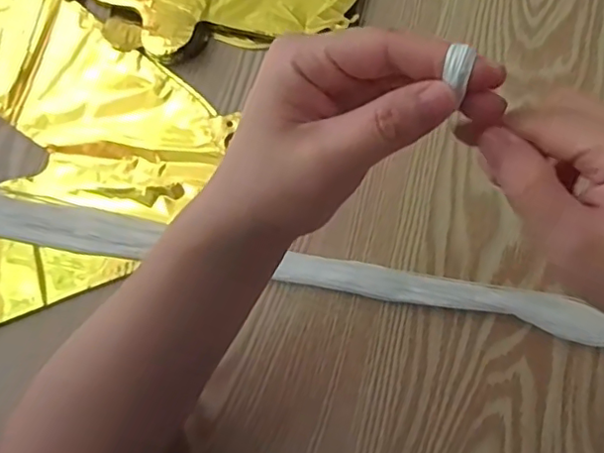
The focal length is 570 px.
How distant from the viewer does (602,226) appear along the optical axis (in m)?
0.173

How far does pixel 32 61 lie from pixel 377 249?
1.036 feet

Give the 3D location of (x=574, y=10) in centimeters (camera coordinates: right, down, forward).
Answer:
(22.3, -17.7, 41.6)

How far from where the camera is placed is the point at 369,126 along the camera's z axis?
191mm

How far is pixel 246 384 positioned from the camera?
40.0 cm

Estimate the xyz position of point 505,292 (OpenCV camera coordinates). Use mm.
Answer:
(138, 46, 364)

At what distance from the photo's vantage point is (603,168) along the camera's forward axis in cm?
17.5

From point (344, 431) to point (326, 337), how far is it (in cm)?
6.1

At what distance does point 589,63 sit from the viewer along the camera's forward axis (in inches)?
15.79

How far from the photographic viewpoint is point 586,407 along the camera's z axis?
343mm

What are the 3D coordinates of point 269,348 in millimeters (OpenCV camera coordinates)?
(-16, 81, 403)

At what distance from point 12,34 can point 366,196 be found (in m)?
0.319

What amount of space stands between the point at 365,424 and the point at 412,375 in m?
0.042

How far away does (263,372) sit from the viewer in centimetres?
40.0

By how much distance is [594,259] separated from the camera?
0.589 feet

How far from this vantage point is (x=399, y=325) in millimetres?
385
